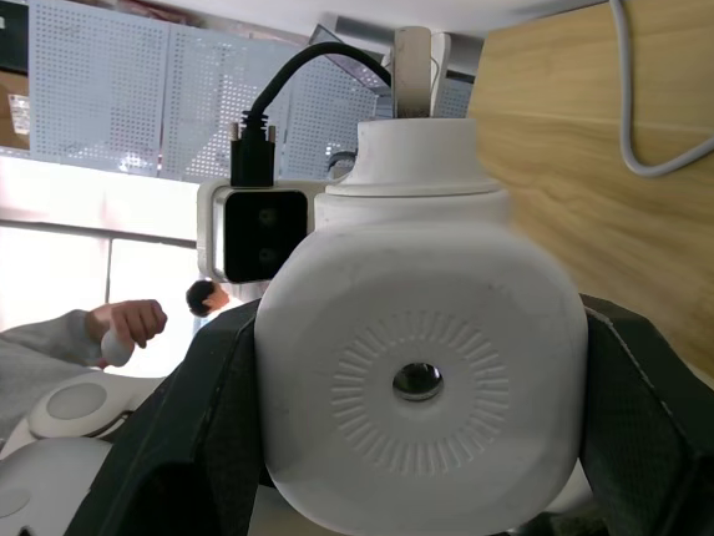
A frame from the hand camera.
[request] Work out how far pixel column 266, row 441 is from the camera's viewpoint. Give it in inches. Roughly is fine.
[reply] 3 in
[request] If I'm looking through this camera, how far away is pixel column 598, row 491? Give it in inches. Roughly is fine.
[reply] 3 in
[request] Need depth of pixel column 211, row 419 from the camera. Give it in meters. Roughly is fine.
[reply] 0.06 m
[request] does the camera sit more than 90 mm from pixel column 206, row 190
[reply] Yes
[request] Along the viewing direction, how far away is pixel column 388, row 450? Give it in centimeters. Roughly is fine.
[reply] 9 cm
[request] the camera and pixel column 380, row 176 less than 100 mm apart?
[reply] Yes
